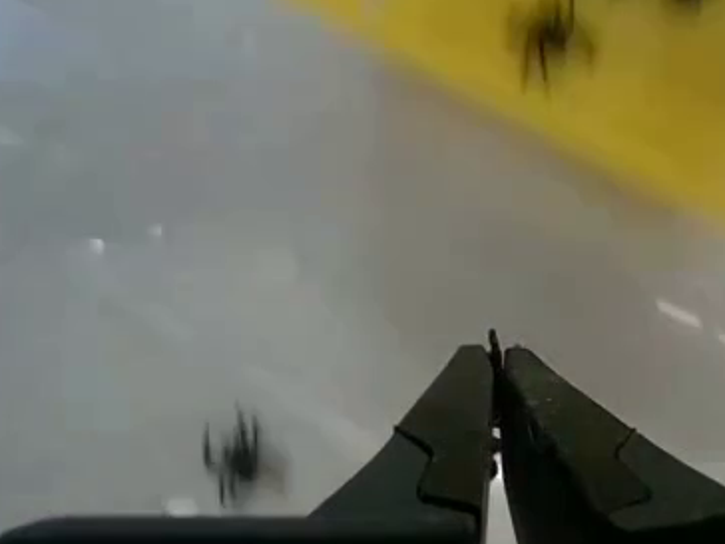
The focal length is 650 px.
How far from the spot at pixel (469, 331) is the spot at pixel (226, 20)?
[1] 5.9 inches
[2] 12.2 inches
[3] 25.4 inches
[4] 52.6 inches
[1] 5.9 inches
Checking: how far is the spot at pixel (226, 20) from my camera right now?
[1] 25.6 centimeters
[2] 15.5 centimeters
[1] 25.6 centimeters
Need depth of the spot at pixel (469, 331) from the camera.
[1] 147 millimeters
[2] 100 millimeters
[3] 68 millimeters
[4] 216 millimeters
[4] 216 millimeters
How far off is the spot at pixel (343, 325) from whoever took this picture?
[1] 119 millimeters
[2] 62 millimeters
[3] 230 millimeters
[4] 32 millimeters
[3] 230 millimeters
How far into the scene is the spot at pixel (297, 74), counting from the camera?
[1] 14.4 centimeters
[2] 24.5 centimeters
[2] 24.5 centimeters
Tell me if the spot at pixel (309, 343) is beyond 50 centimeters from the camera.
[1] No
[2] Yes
[1] No
